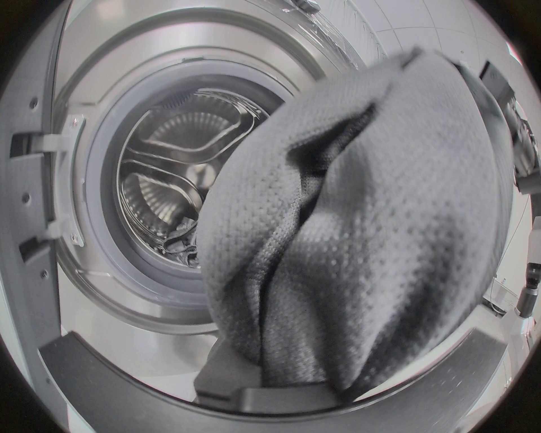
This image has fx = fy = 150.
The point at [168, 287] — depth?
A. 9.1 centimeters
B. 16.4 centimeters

B. 16.4 centimeters

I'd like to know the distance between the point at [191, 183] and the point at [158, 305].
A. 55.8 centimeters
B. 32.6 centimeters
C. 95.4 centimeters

B. 32.6 centimeters

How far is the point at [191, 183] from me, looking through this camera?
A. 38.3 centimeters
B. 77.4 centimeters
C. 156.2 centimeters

A. 38.3 centimeters

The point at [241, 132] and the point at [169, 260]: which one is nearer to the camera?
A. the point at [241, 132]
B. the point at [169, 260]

B. the point at [169, 260]

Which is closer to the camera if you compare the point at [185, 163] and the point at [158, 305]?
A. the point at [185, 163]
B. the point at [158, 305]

B. the point at [158, 305]

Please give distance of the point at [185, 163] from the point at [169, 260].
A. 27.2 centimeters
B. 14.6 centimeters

A. 27.2 centimeters

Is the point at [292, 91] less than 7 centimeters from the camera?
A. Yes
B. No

B. No

